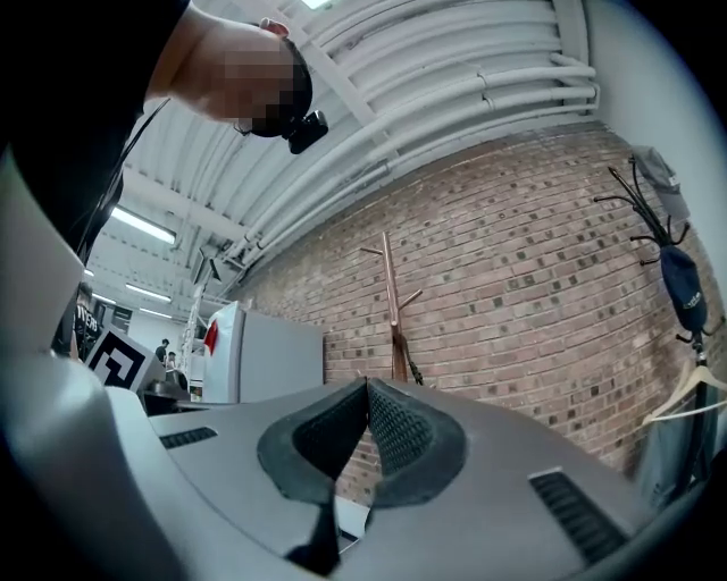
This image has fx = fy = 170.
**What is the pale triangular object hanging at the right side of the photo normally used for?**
Hanging up clothes

**Quick one: depth of the surface at x=230, y=260? No need to be exact. Reply in plain English.**
The z-distance from the camera to the surface at x=230, y=260 is 1934 mm.

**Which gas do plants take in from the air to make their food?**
Carbon dioxide

**Distance of the surface at x=227, y=306 from the lens? No need to be exact. Reply in plain English.**
The depth of the surface at x=227, y=306 is 653 mm.

**I'm wondering how far the surface at x=230, y=260 is from the rack at pixel x=392, y=312. No need to be exact. Reply in plain English.**
Measured in 3D, the distance from the rack at pixel x=392, y=312 to the surface at x=230, y=260 is 2414 mm.

**Camera-to-rack at pixel x=392, y=312 range? No need to be exact. Reply in plain English.**
From the lens, the rack at pixel x=392, y=312 is about 500 mm away.

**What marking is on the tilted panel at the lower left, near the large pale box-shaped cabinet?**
A black and white square marker pattern

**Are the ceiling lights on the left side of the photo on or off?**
The ceiling lights are on.

